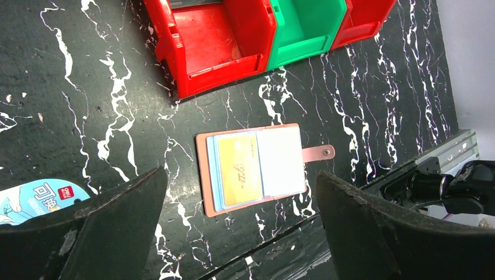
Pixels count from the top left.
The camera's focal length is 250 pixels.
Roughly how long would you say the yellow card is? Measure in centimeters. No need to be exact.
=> Maybe 9 cm.
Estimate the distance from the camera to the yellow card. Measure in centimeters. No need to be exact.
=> Approximately 33 cm.
